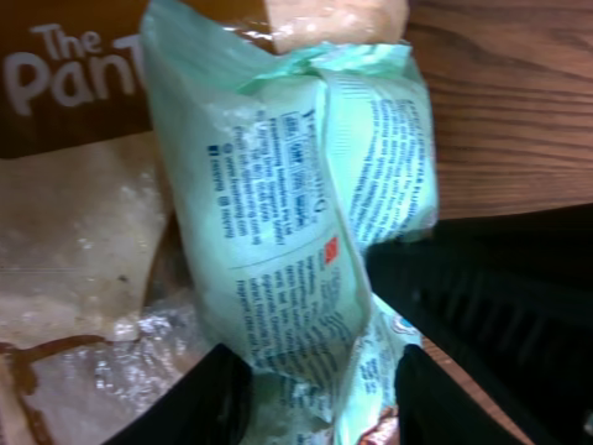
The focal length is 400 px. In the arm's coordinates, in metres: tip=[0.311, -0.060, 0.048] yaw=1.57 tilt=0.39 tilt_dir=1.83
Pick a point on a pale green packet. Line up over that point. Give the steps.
Pale green packet: pixel (288, 223)
Going straight down, the gripper lands at: (301, 353)
Offset right in the picture ≈ -0.001 m
Offset up in the picture ≈ 0.033 m
Picture right, in the arm's axes = (cos(yaw), sin(yaw)) = (cos(1.57), sin(1.57)) = (0.001, 1.000)
Picture up, in the arm's axes = (-sin(yaw), cos(yaw)) = (-1.000, 0.001)
Move = offset right · picture right + offset up · picture up = -0.001 · (0.001, 1.000) + 0.033 · (-1.000, 0.001) = (-0.033, -0.001) m
Target = tip + move = (0.311, -0.060) + (-0.033, -0.001) = (0.278, -0.061) m
Distance to move = √((-0.033)² + (-0.001)²) = 0.033 m
Lined up to begin with (within 0.02 m)? 0.033 ≥ 0.02, so no
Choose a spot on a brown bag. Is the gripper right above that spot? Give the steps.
Brown bag: pixel (41, 113)
Going straight down, the gripper lands at: (301, 353)
Offset right in the picture ≈ -0.055 m
Offset up in the picture ≈ 0.055 m
Picture right, in the arm's axes = (cos(yaw), sin(yaw)) = (cos(1.57), sin(1.57)) = (0.001, 1.000)
Picture up, in the arm's axes = (-sin(yaw), cos(yaw)) = (-1.000, 0.001)
Move = offset right · picture right + offset up · picture up = -0.055 · (0.001, 1.000) + 0.055 · (-1.000, 0.001) = (-0.055, -0.055) m
Target = tip + move = (0.311, -0.060) + (-0.055, -0.055) = (0.256, -0.115) m
Distance to move = √((-0.055)² + (-0.055)²) = 0.078 m
Lined up (within 0.02 m)? 0.078 ≥ 0.02, so no
